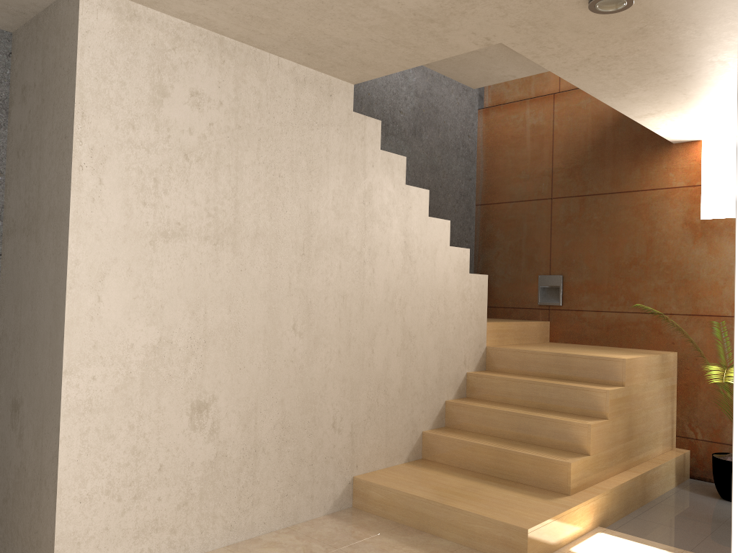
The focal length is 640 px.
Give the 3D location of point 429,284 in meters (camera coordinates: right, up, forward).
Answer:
(0.41, -0.06, 4.32)

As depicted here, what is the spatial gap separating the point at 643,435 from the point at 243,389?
278 centimetres

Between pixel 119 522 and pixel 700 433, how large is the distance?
402cm

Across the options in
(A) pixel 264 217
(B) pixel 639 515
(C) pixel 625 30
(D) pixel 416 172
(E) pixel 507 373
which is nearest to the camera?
(C) pixel 625 30

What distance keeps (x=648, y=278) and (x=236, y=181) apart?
3.43 metres

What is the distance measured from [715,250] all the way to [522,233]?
5.26 ft

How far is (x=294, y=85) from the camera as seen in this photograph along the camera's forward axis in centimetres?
345

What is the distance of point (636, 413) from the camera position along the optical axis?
4.24 meters

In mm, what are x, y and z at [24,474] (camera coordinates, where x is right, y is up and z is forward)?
(-1505, -868, 2795)

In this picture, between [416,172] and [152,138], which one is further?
[416,172]

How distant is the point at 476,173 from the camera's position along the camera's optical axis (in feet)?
20.2

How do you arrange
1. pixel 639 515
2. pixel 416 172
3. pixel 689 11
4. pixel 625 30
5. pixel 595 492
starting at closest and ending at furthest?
pixel 689 11 → pixel 625 30 → pixel 595 492 → pixel 639 515 → pixel 416 172

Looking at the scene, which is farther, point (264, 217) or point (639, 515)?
point (639, 515)

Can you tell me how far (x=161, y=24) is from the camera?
2.88 metres

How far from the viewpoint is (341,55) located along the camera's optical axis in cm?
332

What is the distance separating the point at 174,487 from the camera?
293cm

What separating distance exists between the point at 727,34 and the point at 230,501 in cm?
322

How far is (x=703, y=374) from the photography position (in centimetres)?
471

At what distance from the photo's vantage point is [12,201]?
306 cm

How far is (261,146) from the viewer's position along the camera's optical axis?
329cm

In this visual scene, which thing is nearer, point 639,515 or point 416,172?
point 639,515

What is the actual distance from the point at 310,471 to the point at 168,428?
0.94m

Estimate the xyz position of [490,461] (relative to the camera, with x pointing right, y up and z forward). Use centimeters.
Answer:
(74, -113, 390)
